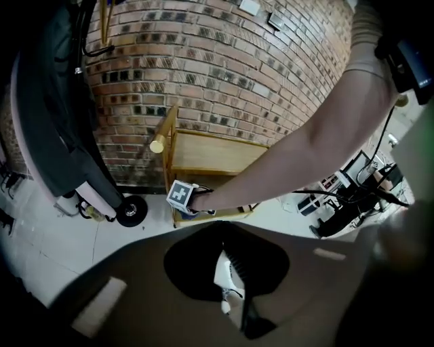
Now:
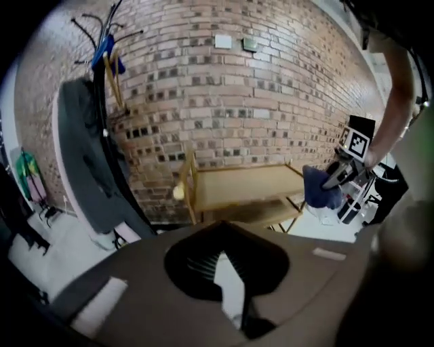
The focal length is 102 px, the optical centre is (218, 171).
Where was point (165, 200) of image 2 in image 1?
[134, 160]
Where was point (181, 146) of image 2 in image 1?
[164, 98]
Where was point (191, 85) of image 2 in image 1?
[196, 35]
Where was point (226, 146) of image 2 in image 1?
[214, 111]
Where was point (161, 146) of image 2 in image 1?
[140, 95]
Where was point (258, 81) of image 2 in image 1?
[269, 58]
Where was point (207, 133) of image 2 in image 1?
[197, 91]
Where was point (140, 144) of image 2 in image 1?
[115, 90]
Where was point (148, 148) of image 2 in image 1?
[124, 96]
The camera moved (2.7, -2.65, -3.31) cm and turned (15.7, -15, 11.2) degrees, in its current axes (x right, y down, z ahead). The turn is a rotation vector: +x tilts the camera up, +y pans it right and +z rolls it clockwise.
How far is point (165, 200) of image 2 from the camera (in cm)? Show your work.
Same point in image 1: (134, 160)
Lens distortion: too large to triangulate
Depth by eye ≈ 76.1 cm
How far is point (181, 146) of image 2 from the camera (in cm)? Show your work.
Same point in image 1: (164, 98)
Lens distortion: too large to triangulate
Depth by eye ≈ 59.2 cm
